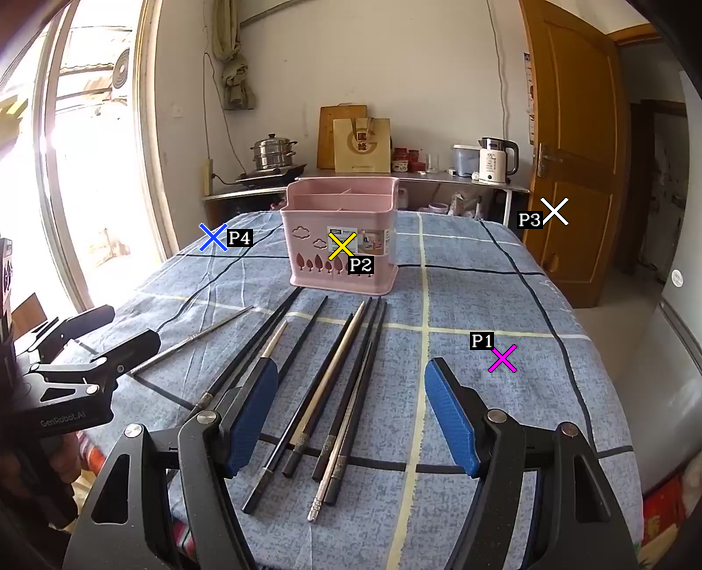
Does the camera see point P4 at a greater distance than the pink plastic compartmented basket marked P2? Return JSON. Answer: {"estimate": true}
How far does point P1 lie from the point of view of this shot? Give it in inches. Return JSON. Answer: {"estimate_in": 9.2}
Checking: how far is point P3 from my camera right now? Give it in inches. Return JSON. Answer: {"estimate_in": 42.4}
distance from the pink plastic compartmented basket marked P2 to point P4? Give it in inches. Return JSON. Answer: {"estimate_in": 17.4}
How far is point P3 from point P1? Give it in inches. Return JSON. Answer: {"estimate_in": 53.5}
